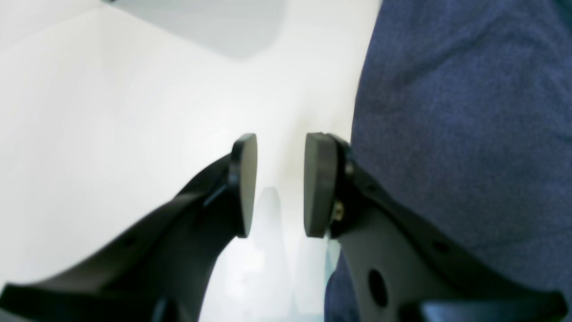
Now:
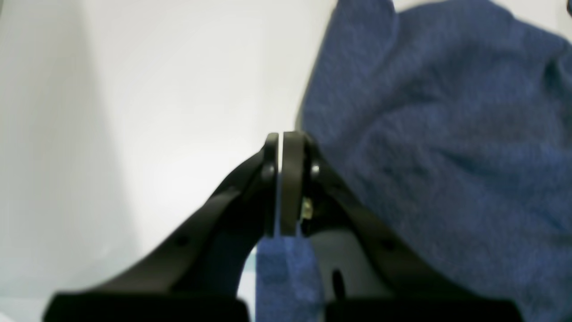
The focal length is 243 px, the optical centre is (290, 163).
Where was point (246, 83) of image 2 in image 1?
out of view
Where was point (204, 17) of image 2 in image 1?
out of view
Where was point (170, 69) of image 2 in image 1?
out of view
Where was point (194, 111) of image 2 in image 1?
out of view
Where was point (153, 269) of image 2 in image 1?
on the gripper
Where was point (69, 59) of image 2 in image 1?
out of view
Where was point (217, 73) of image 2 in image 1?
out of view
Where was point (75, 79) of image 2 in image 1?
out of view
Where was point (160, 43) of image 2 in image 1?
out of view
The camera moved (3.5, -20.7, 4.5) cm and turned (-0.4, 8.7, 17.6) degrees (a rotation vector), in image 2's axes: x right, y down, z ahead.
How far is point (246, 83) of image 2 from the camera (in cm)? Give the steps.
Match in image 1: out of view, so can't triangulate
Estimated depth: about 19.1 cm
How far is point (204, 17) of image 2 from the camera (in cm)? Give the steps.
Match in image 1: out of view, so can't triangulate
Estimated depth: about 19.9 cm
